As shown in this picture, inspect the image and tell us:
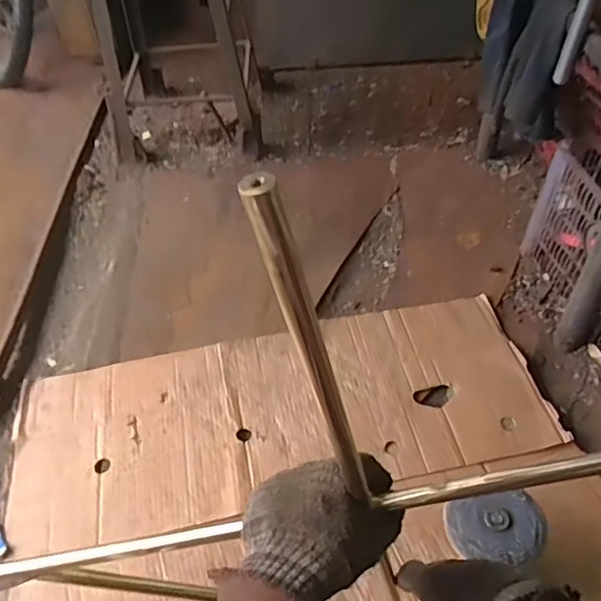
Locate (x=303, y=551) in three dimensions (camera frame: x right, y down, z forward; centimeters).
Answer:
(0.3, 17.7, 39.9)

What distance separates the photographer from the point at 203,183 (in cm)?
133.8

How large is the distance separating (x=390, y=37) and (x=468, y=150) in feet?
1.634

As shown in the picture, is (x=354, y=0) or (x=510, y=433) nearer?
(x=510, y=433)

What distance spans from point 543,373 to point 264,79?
102.9cm

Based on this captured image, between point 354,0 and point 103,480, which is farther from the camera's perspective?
point 354,0

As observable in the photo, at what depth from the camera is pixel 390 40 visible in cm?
165.7

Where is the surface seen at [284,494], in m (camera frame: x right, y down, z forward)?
(-0.011, 0.147, 0.434)

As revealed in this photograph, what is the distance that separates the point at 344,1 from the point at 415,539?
1.399 metres

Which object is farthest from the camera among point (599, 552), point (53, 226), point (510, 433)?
point (53, 226)

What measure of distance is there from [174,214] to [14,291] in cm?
35.2

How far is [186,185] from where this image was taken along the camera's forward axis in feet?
4.379

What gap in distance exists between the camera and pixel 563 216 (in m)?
0.998

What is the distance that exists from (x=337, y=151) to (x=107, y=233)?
547mm

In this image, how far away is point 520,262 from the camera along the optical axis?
3.619 ft

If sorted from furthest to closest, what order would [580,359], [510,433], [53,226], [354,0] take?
[354,0]
[53,226]
[580,359]
[510,433]

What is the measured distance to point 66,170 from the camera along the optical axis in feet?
4.621

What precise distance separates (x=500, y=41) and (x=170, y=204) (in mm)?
721

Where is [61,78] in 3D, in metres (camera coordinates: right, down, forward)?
(-0.637, -0.592, 1.671)

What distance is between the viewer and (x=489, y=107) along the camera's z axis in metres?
1.073

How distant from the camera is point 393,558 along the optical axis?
756 millimetres

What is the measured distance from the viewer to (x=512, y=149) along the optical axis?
1.323 m
